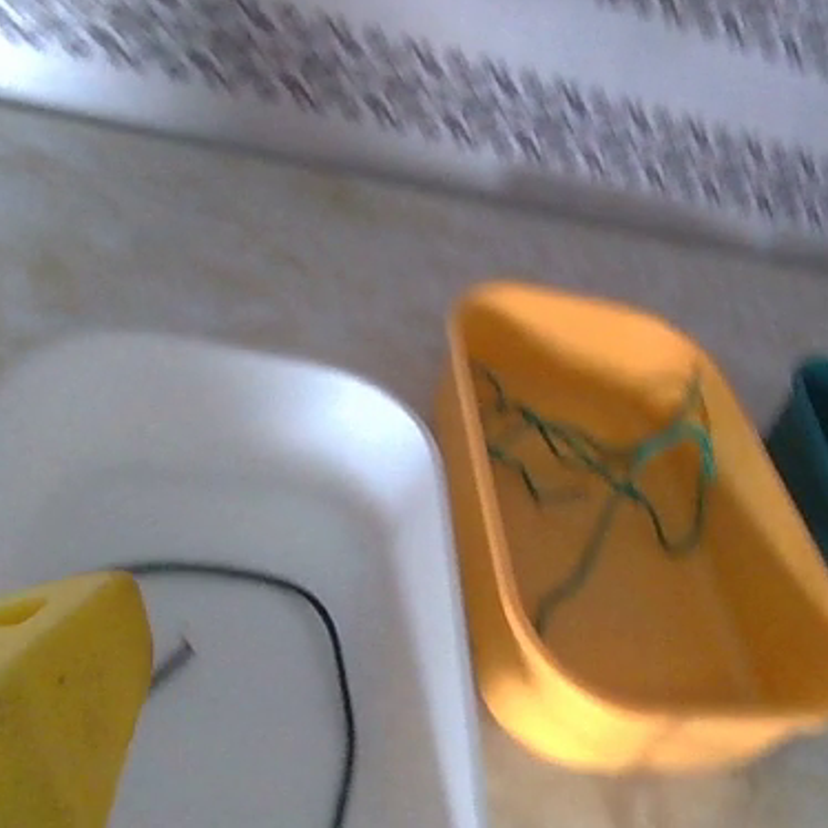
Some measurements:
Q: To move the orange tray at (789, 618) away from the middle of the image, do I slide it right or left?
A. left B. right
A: B
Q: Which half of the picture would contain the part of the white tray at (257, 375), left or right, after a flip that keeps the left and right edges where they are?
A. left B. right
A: A
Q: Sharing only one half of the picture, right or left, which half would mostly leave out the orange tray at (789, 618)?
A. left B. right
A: A
